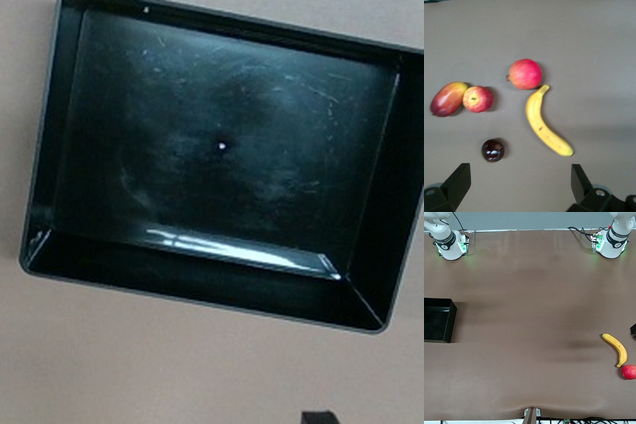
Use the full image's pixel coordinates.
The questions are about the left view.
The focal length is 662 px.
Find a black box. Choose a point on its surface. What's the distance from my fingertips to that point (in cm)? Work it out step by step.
Where the fingertips would meet: at (107, 422), depth ≈ 16.4 cm
Black box: at (233, 155), depth ≈ 63.4 cm
Ahead = object depth - fingertip depth = 63.4 - 16.4 = 47.0 cm
Right of the fingertips ≈ 9.1 cm
Down from the fingertips ≈ -8.6 cm
Total distance = √(ahead² + right² + down²) = √(47.0² + 9.1² + (-8.6)²) = 48.6 cm
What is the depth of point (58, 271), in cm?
56.1
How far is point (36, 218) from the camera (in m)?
0.593
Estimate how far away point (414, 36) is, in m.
0.609
